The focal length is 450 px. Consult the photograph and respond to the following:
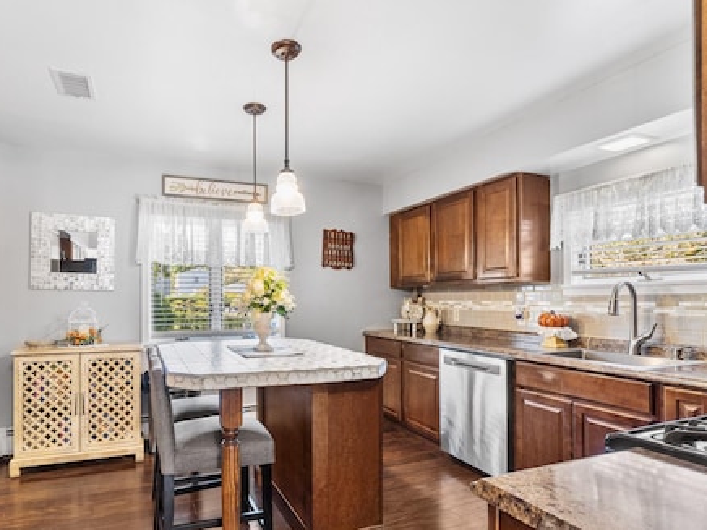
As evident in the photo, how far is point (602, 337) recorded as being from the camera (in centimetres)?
328

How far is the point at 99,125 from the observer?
308 cm

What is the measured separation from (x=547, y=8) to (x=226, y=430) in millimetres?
2296

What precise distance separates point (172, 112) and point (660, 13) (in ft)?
8.70

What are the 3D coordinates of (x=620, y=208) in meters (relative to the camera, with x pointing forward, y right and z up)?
(3.23, 1.70, 0.35)

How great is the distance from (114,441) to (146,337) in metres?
0.93

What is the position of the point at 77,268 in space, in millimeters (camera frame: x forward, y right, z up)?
(3474, -2335, -26)

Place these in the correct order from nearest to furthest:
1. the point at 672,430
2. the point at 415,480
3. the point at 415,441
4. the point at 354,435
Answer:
1. the point at 672,430
2. the point at 354,435
3. the point at 415,480
4. the point at 415,441

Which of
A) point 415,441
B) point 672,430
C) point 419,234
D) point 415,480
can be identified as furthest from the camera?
point 419,234

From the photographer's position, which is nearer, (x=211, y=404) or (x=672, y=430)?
(x=672, y=430)

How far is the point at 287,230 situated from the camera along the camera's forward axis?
4.43 meters

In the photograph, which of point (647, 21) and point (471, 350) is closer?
point (647, 21)

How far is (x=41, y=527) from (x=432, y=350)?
2.89m

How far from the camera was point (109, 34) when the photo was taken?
2064mm

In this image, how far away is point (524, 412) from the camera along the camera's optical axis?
2.91 metres

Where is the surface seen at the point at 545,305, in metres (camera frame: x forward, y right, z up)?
(3.69, 1.45, -0.33)

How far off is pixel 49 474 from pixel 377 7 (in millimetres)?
3512

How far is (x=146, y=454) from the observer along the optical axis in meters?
3.32

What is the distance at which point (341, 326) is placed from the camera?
4719mm

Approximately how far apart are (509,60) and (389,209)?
2395 mm

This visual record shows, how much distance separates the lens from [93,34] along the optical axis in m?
2.05

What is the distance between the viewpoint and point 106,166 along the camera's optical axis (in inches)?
144

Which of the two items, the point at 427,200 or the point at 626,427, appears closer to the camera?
the point at 626,427
